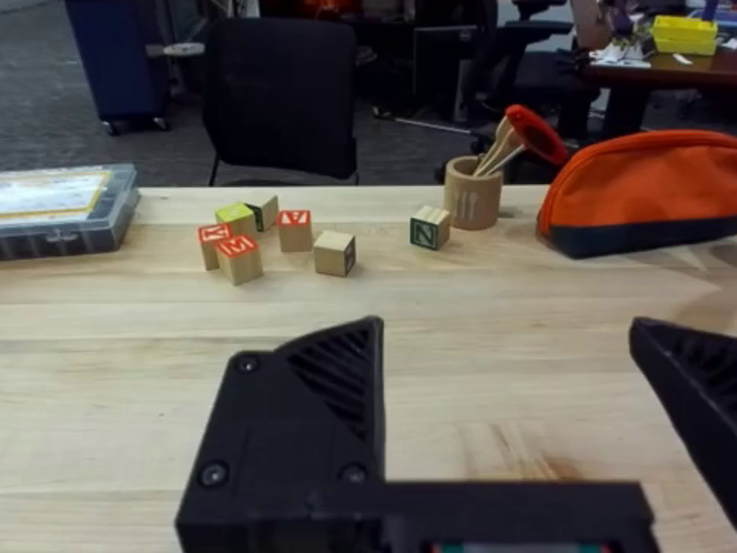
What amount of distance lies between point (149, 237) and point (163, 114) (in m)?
2.668

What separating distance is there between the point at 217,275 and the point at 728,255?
0.453 metres

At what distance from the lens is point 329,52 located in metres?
1.382

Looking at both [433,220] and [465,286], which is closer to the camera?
[465,286]

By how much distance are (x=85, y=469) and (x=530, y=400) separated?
27.9 centimetres

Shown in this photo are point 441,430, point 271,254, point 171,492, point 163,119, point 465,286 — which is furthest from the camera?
point 163,119

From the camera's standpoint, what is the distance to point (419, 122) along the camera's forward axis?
2877 millimetres

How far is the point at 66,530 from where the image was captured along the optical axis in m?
0.306

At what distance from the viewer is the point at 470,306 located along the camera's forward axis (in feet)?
1.451

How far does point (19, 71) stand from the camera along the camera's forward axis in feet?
11.863

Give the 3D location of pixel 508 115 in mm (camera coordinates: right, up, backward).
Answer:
(135, 154, -534)

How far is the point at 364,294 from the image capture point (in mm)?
459

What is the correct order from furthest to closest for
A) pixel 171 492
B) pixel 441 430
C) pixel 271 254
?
pixel 271 254 > pixel 441 430 > pixel 171 492

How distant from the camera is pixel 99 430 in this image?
0.357 m

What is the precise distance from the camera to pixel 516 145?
1.798ft

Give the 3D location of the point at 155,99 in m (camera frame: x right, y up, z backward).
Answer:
(-1.062, 0.887, -2.843)

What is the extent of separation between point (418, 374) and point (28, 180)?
19.04 inches

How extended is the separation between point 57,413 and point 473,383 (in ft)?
0.900

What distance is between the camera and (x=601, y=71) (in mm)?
1430

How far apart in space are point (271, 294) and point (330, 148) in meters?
1.066

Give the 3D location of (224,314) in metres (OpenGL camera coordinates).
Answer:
(-0.113, -0.030, -0.444)

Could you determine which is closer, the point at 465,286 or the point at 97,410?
the point at 97,410

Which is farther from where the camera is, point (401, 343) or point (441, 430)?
point (401, 343)
